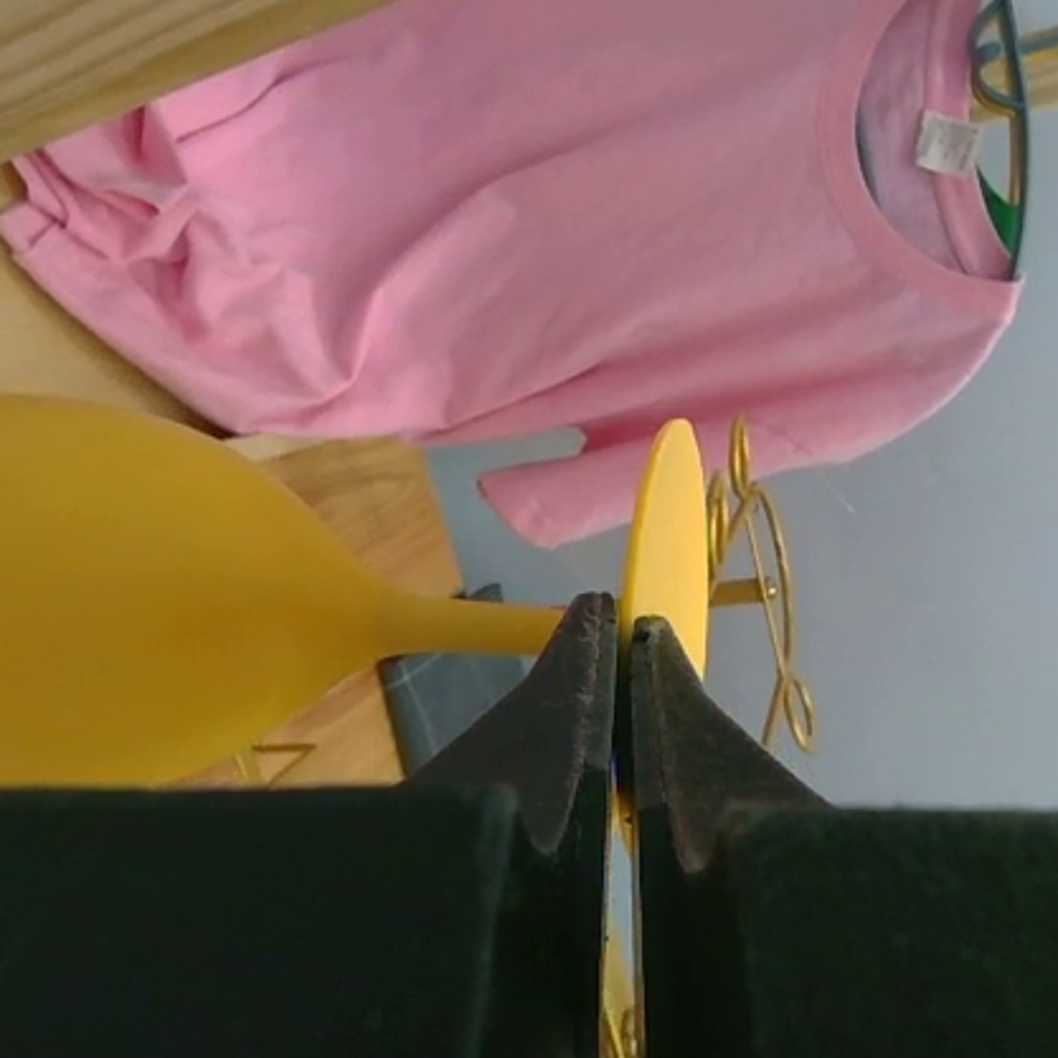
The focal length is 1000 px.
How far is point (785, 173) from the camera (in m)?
0.577
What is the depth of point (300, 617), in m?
0.140
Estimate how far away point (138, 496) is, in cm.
13.5
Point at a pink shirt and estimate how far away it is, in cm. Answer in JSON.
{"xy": [551, 194], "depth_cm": 61.2}
